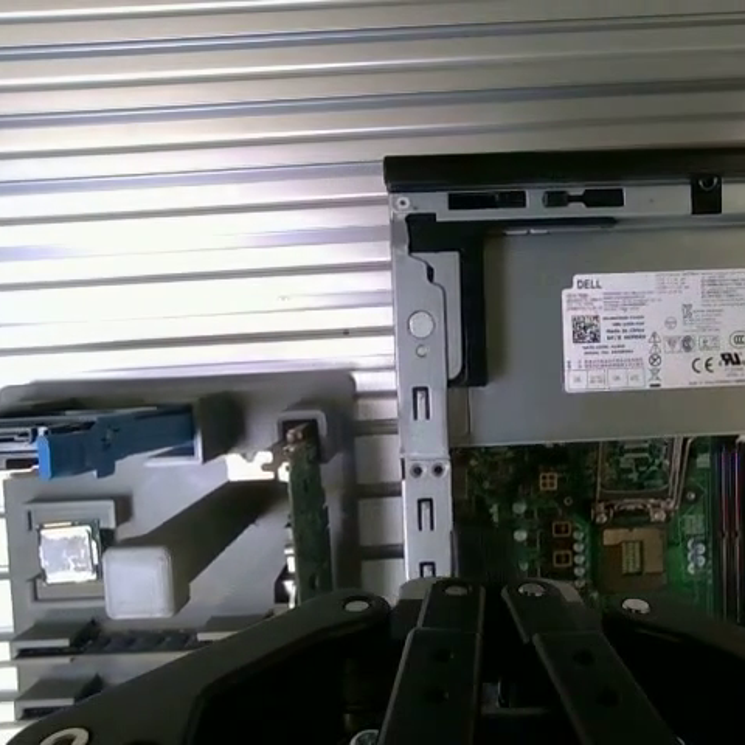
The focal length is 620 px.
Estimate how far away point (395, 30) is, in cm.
36.8
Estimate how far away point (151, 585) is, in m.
0.237
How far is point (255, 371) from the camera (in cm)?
37.7
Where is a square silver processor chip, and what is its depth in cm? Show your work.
Position in the image: (69, 544)
Opposite edges: (68, 524), (71, 583)
Size in pixels = sqrt((71 - 68)**2 + (583 - 524)**2) = 59 px
Physical size ~ 3.5 cm
Distance from the camera = focal length * physical size / size in pixels = 620 * 3.5 / 59 = 36.8 cm
